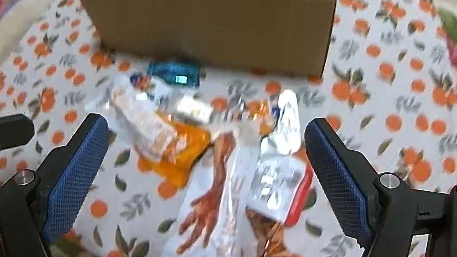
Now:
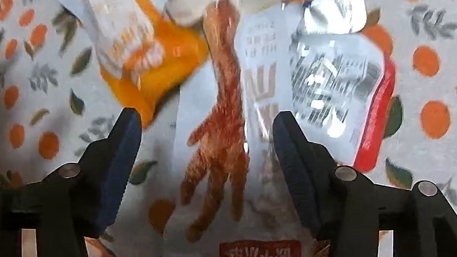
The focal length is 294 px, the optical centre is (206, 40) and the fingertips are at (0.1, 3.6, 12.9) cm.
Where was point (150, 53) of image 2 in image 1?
[178, 143]
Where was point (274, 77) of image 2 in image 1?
[243, 177]
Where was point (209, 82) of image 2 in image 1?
[209, 174]
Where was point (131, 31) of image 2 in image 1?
[164, 133]
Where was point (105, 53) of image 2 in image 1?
[147, 148]
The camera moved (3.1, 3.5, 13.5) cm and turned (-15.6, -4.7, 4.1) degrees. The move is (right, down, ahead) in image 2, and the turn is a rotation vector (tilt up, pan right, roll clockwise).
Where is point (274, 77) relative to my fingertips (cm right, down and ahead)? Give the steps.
In image 1: (243, 177)
Lens distortion: too large to triangulate
Estimated depth ≈ 13.9 cm
Right of the camera = (x - centre x) * depth / focal length = (274 - 206) * 13.9 / 294 = 3.2 cm
Down from the camera = (y - centre y) * depth / focal length = (77 - 40) * 13.9 / 294 = 1.7 cm
Offset = (right, down, depth) - fingertips = (3.2, 1.7, 13.9) - (0.1, 3.6, 12.9) = (3.1, -1.9, 1.0) cm
Would closing now pinch that exact spot? maybe
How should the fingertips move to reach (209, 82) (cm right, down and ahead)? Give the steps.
In image 1: (209, 174)
Lens distortion: too large to triangulate
Estimated depth ≈ 15.9 cm
Right of the camera = (x - centre x) * depth / focal length = (209 - 206) * 15.9 / 294 = 0.2 cm
Down from the camera = (y - centre y) * depth / focal length = (82 - 40) * 15.9 / 294 = 2.3 cm
Offset = (right, down, depth) - fingertips = (0.2, 2.3, 15.9) - (0.1, 3.6, 12.9) = (0.1, -1.3, 3.0) cm
Would closing now pinch that exact spot? no
